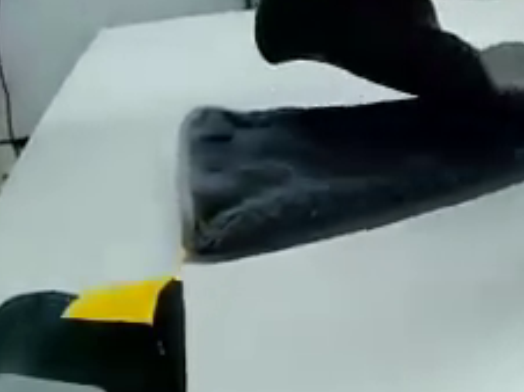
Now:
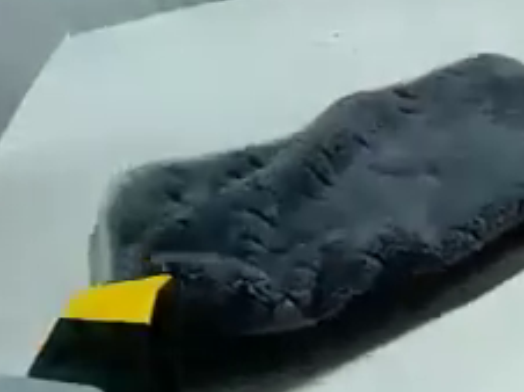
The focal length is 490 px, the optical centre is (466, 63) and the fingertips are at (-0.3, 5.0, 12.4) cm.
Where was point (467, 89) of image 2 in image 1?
[488, 64]
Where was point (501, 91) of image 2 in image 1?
[514, 68]
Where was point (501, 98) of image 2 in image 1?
[514, 72]
